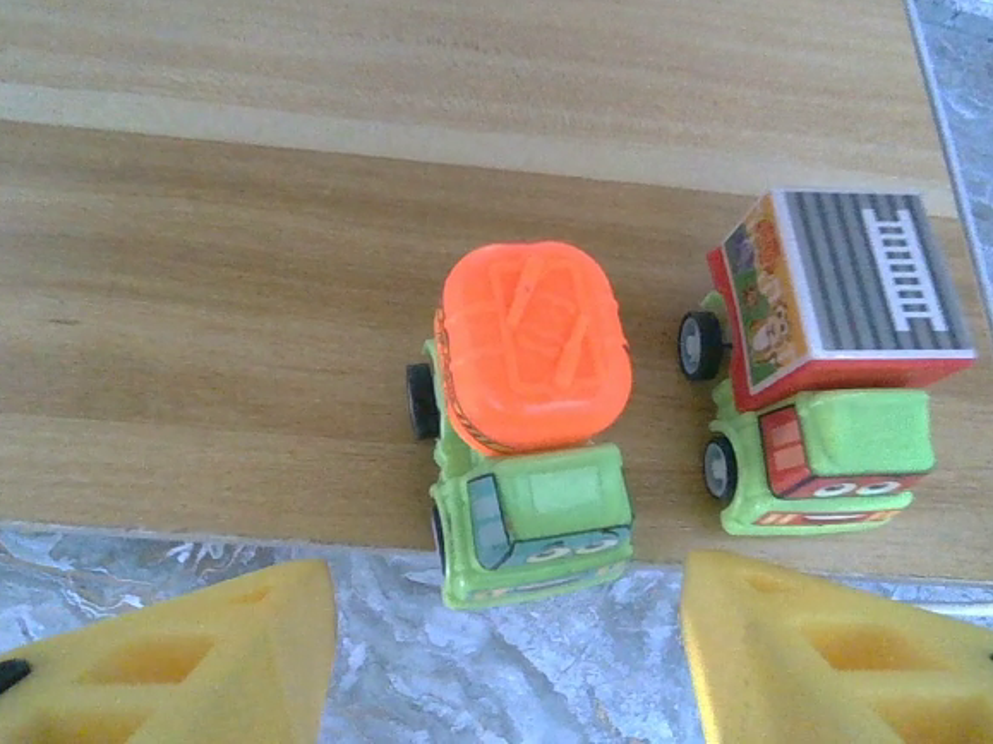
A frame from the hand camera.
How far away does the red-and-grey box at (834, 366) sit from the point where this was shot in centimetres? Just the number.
9.3
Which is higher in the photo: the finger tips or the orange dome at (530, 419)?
the orange dome at (530, 419)
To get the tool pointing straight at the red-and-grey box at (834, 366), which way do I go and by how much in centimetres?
right: 4.5 and up: 2.8
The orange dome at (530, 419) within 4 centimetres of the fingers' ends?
yes
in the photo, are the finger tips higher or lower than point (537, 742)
higher
